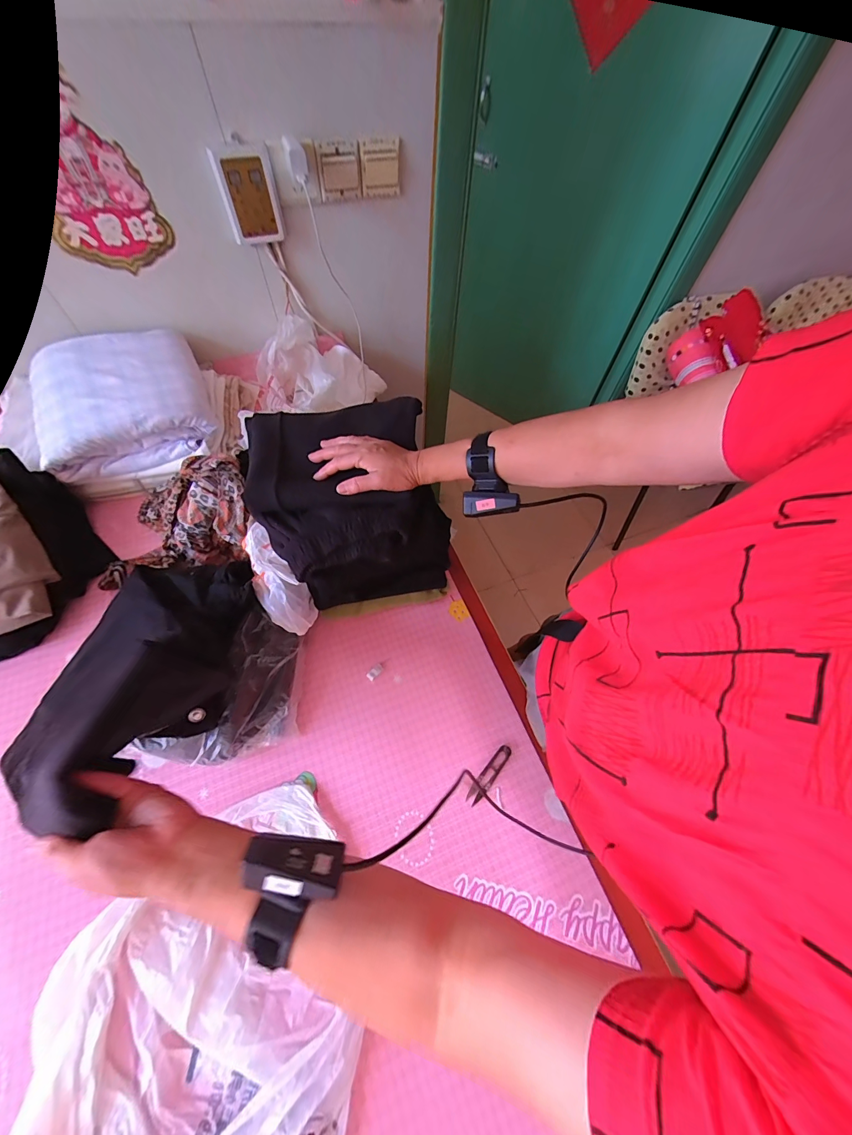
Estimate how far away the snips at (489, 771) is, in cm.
54.7
